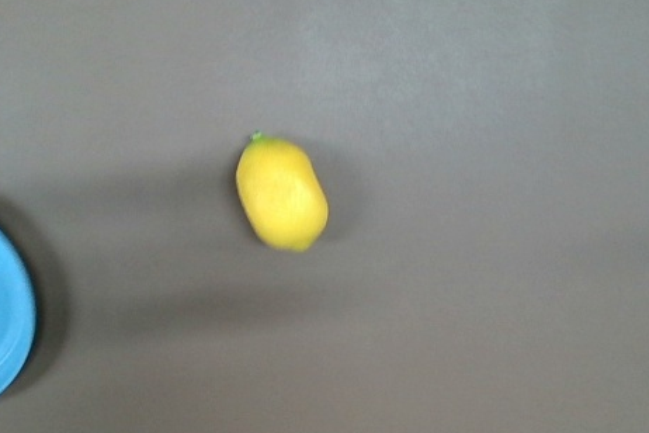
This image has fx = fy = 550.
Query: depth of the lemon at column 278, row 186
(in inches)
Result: Roughly 15.6 in from the viewpoint.
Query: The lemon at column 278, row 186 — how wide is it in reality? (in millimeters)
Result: About 59 mm.
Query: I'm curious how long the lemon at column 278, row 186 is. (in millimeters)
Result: 96 mm, roughly.
